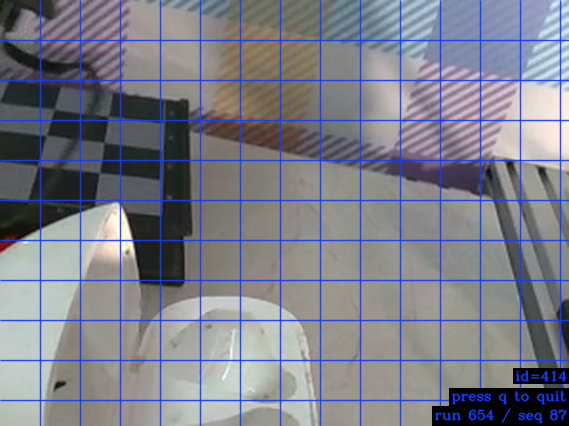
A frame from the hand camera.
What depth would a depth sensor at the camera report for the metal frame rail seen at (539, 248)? About 59.4 centimeters.
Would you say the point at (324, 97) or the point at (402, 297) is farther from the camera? The point at (324, 97).
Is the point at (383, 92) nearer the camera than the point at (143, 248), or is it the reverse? The point at (143, 248).
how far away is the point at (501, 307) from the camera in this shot About 52.0 centimeters.
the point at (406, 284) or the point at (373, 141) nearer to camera The point at (406, 284).
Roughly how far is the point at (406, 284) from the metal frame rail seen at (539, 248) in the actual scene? About 13.7 centimeters.
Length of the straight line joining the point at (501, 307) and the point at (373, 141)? About 24.6 centimeters.
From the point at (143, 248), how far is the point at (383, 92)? About 32.4 centimeters.
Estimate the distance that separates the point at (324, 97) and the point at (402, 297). About 25.7 centimeters.
